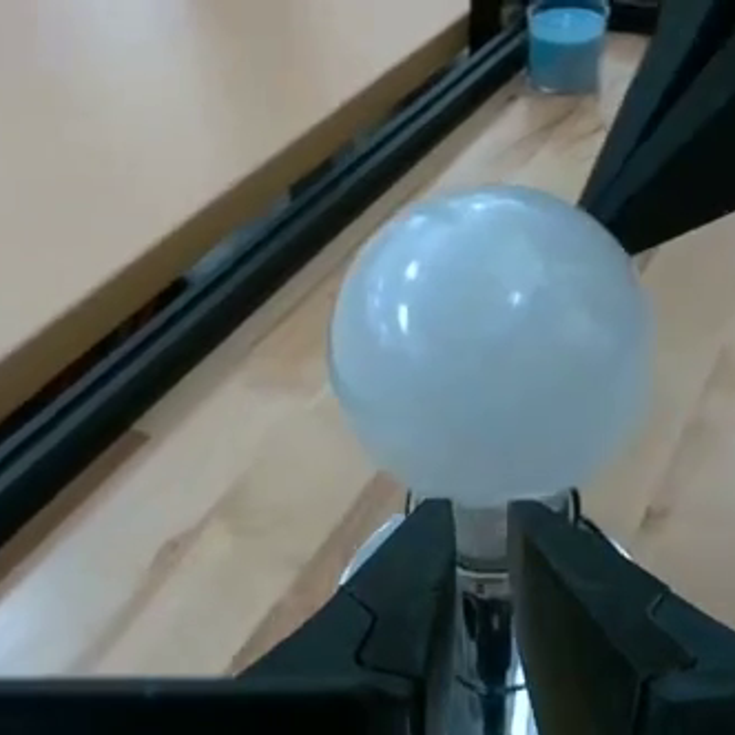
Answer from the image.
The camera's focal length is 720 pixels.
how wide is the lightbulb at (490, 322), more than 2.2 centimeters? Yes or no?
Yes
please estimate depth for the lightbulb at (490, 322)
I'd say 10.2 centimeters.
